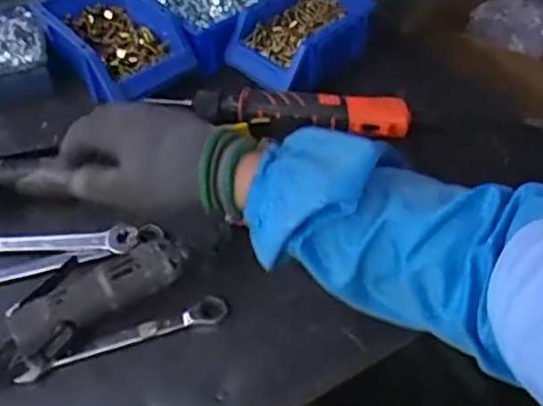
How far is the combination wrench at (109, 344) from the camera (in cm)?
53.0
